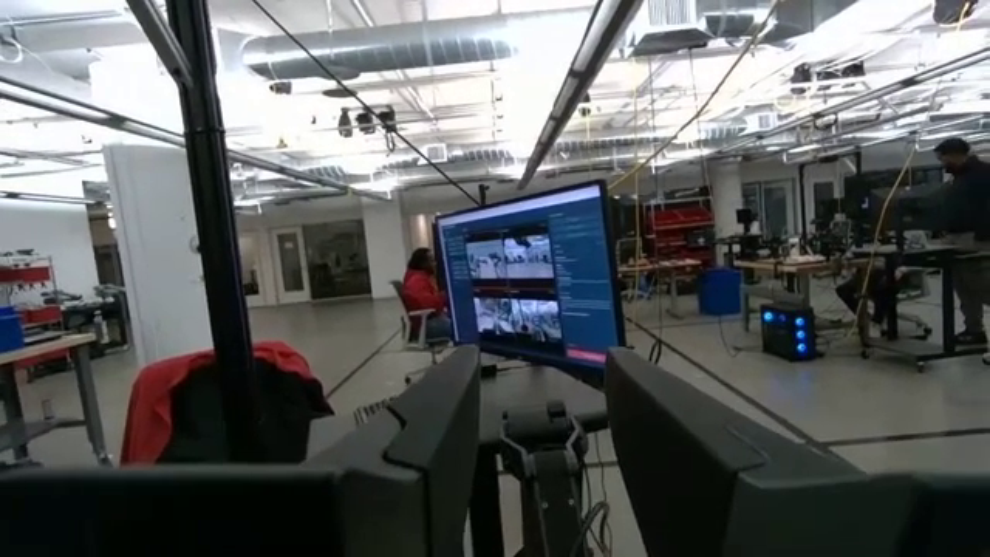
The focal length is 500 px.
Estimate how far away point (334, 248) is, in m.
5.893
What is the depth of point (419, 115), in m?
5.422
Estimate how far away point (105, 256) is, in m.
5.492
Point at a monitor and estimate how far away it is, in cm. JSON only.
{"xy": [528, 257], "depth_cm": 125.3}
